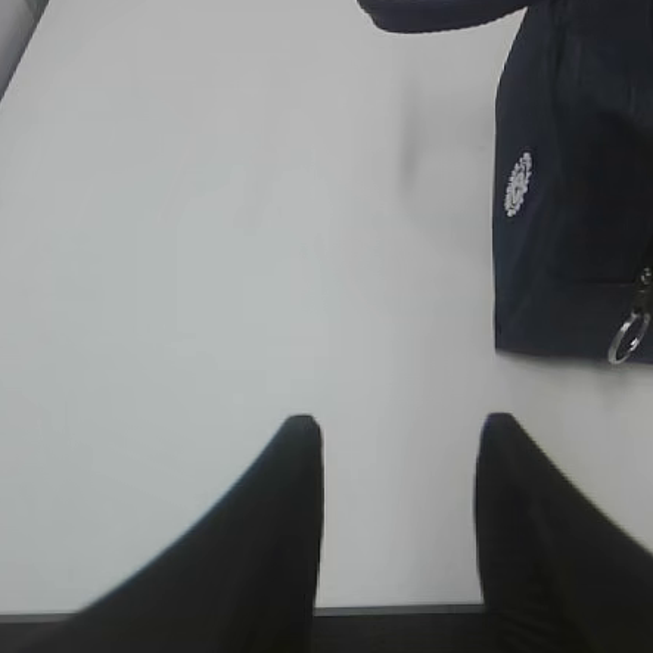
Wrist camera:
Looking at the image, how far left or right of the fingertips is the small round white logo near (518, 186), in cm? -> 6.9 to the right
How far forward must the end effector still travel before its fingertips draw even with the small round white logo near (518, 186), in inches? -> 11.5
